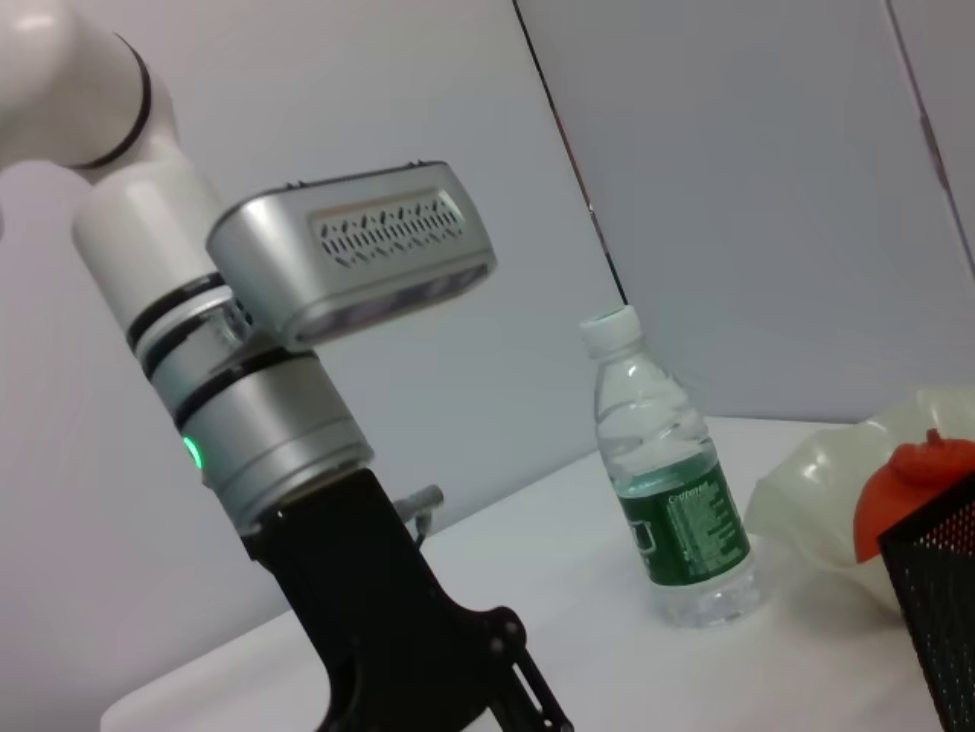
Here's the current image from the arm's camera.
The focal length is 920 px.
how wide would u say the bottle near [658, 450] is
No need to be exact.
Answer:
Looks like 6 cm.
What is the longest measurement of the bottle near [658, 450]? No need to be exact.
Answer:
About 18 cm, I think.
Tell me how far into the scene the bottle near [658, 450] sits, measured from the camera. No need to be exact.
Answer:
Depth: 49 cm.
